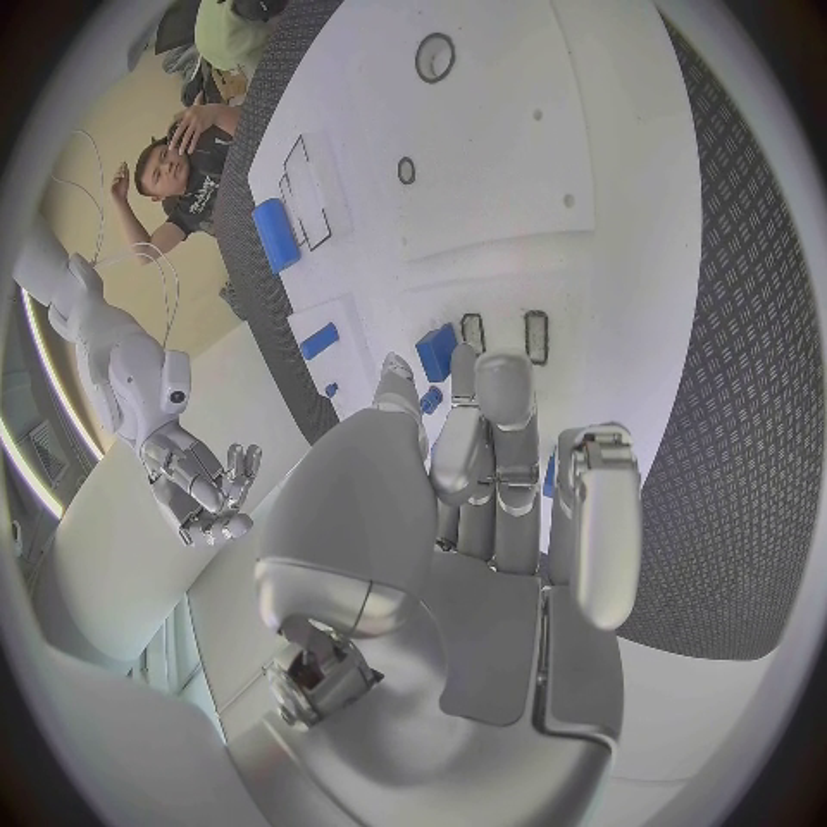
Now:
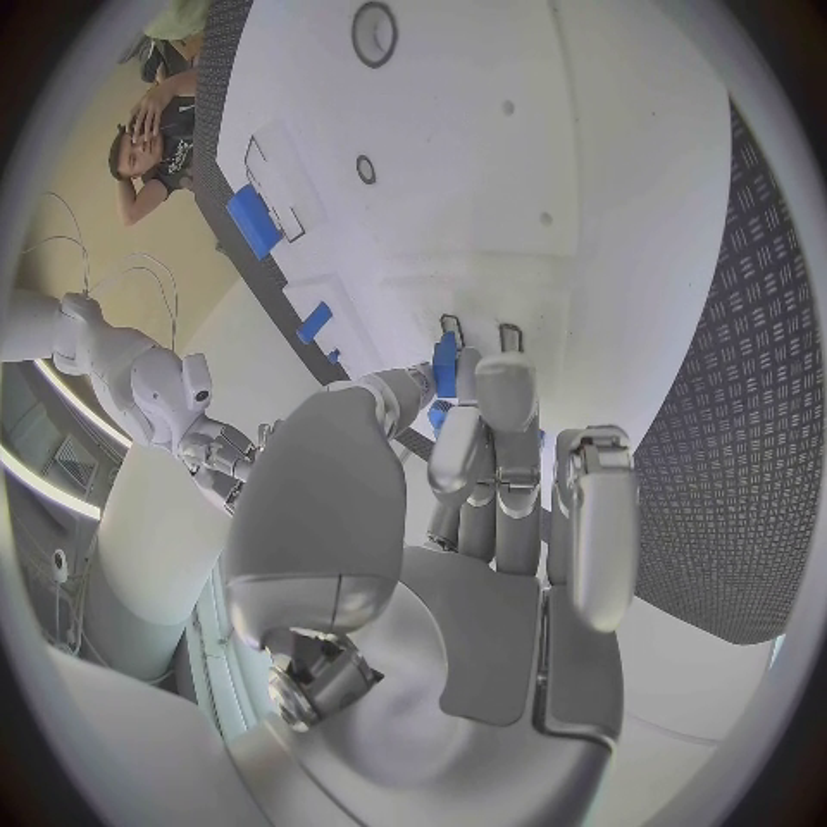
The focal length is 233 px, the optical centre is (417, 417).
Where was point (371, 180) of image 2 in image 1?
[410, 180]
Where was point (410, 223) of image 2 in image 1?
[443, 218]
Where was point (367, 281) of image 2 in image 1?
[384, 295]
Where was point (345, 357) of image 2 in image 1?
[344, 389]
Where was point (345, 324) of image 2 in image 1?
[351, 348]
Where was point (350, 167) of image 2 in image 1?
[391, 171]
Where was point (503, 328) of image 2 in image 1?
[529, 316]
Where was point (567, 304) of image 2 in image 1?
[587, 283]
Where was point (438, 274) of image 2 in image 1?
[463, 272]
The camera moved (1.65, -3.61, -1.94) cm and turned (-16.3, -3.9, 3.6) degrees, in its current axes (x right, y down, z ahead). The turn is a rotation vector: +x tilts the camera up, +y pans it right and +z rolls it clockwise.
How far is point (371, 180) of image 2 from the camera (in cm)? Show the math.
In image 1: (410, 180)
Lens distortion: too large to triangulate
Depth ≈ 8.8 cm
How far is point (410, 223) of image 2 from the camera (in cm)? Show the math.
In image 1: (443, 218)
Lens distortion: too large to triangulate
Depth ≈ 9.5 cm
